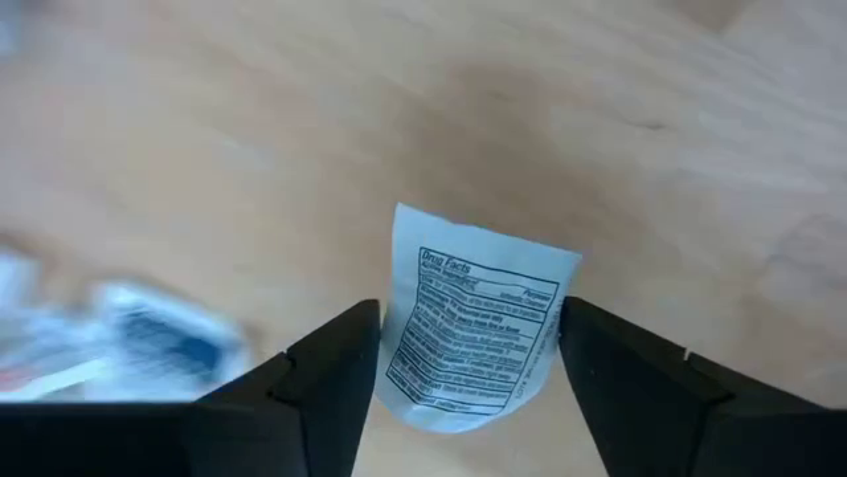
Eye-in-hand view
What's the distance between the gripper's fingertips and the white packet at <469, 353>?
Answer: 1 centimetre
